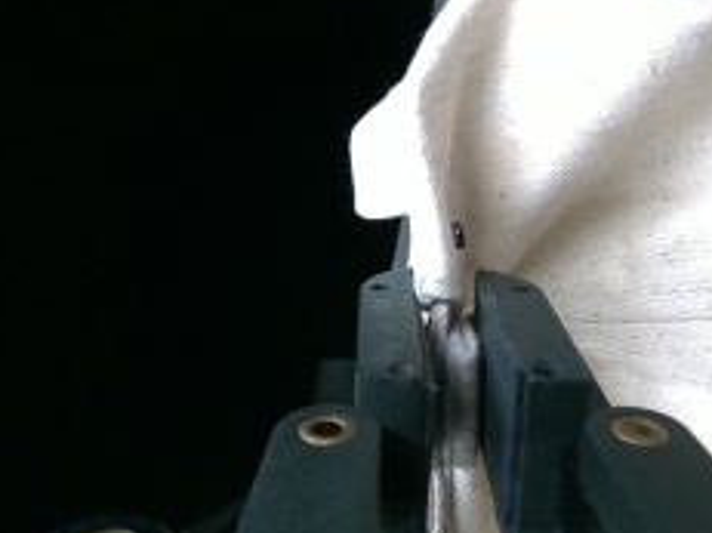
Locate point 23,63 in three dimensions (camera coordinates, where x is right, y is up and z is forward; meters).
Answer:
(-0.470, 0.288, 0.973)

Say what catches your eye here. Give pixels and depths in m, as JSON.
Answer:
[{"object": "hem", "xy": [445, 328], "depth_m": 0.097}]

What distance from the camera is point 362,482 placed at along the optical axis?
6.5 cm

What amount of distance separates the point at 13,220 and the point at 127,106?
24.2 centimetres

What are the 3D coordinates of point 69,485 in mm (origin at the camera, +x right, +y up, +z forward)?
(-452, -347, 1066)

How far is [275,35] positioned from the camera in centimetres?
119.2

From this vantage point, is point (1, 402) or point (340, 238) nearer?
point (1, 402)

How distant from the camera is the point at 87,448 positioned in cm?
107.6

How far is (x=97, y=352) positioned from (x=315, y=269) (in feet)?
1.329

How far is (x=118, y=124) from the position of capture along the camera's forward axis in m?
1.058

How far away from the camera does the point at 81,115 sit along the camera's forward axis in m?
1.026

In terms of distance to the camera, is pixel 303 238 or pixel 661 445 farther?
pixel 303 238

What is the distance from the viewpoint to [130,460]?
111.6 cm

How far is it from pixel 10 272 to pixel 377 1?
0.815 metres

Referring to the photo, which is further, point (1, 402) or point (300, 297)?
point (300, 297)

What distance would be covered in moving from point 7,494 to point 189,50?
747mm

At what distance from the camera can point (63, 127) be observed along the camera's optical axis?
1.013 metres

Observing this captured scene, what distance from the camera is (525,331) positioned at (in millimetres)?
86
